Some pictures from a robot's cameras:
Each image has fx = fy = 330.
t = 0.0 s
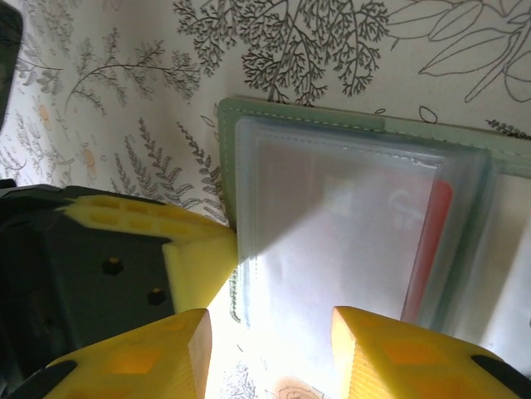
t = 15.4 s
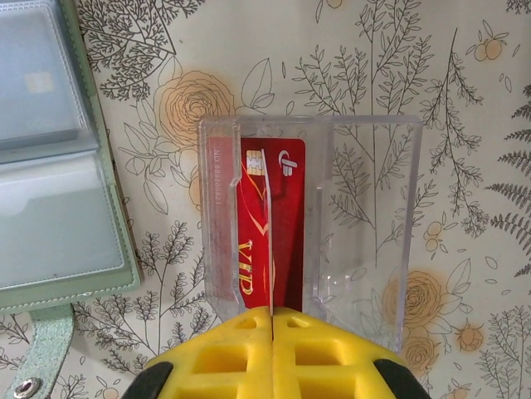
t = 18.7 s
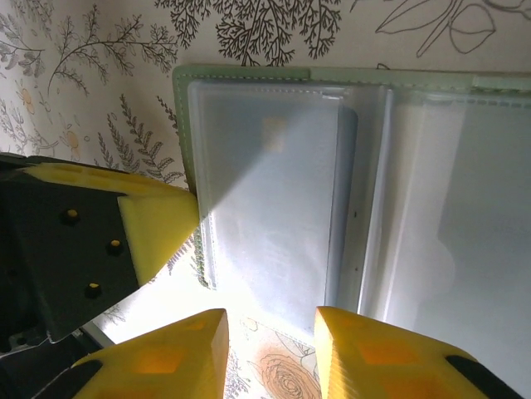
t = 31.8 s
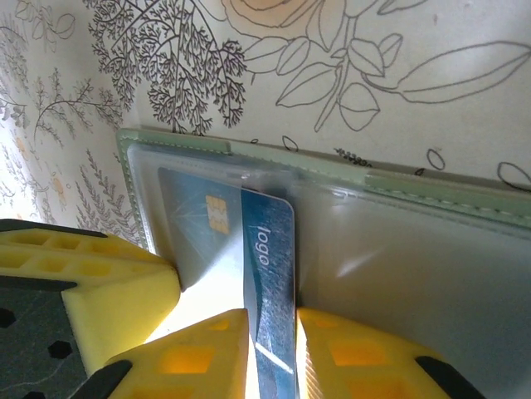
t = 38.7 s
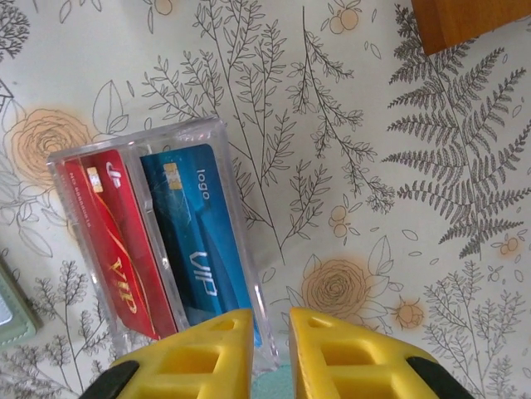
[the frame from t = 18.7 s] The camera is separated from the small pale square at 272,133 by 0.102 m.
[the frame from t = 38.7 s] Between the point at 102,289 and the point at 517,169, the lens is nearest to the point at 102,289.
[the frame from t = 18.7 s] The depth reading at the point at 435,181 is 0.083 m.
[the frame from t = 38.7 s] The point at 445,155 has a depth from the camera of 0.194 m.
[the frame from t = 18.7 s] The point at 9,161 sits 0.119 m from the camera.
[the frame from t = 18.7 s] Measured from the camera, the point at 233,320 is 0.171 m away.
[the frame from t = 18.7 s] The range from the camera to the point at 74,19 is 0.161 m.
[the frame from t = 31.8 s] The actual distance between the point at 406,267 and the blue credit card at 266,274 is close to 0.039 m.
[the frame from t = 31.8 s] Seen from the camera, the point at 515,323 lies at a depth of 0.062 m.
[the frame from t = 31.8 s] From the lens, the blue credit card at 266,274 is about 0.094 m away.
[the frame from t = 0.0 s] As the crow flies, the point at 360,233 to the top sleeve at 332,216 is 0.010 m.
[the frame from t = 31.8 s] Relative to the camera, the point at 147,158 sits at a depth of 0.113 m.
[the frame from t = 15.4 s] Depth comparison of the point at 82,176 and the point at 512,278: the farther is the point at 512,278.
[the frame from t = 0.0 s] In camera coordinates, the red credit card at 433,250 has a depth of 0.084 m.
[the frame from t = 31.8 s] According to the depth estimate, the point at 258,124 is 0.088 m from the camera.
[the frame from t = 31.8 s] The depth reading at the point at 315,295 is 0.090 m.
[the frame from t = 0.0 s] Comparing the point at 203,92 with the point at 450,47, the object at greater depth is the point at 203,92.
